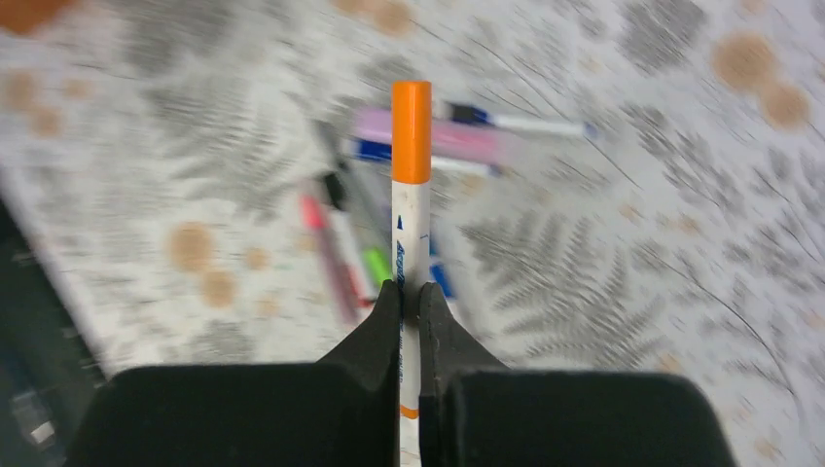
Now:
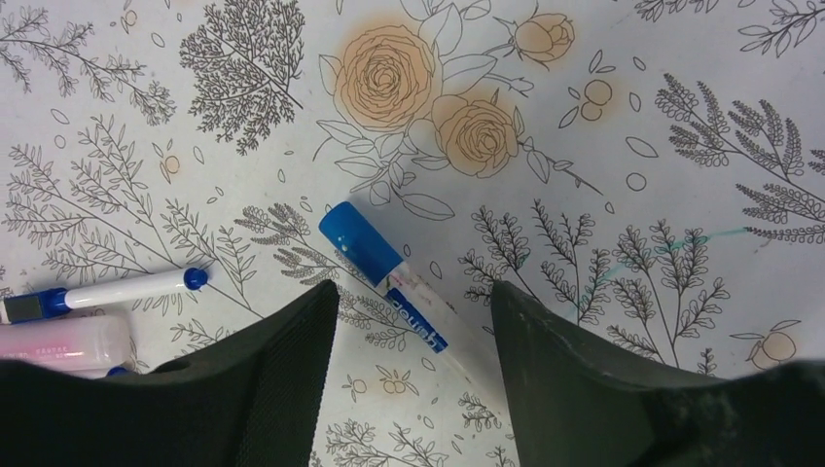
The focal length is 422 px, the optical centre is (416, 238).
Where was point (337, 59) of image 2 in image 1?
[718, 46]
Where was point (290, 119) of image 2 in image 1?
[678, 66]
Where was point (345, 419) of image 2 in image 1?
[650, 239]
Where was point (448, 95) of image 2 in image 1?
[774, 85]
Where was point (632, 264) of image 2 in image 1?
out of view
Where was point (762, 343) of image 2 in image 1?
out of view
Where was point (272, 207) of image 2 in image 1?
[649, 108]
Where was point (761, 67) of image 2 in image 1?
out of view
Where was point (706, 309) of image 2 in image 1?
out of view
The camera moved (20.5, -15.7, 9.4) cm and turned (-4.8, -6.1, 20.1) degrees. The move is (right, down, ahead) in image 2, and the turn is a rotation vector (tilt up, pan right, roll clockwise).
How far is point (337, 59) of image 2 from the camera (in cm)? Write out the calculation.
In image 1: (718, 46)
Lens distortion: small
With the camera's turn undone = (718, 46) rotated by (4.8, 6.1, -20.1) degrees = (704, -131)
Parallax in x = 704 - 337 = 367 px
Pixels from centre = 704 - 416 = 288 px
Depth = (focal length × move right - pixels from centre × move ahead) / parallax = (422 × 20.5 - 288 × 9.4) / 367 = (8651 - 2707.2) / 367 = 5943.8 / 367 = 16.2 cm
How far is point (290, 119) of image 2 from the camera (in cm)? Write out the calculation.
In image 1: (678, 66)
Lens distortion: small
With the camera's turn undone = (678, 66) rotated by (4.8, 6.1, -20.1) degrees = (666, -89)
Parallax in x = 666 - 290 = 376 px
Pixels from centre = 666 - 416 = 250 px
Depth = (focal length × move right - pixels from centre × move ahead) / parallax = (422 × 20.5 - 250 × 9.4) / 376 = (8651 - 2350) / 376 = 6301 / 376 = 16.8 cm
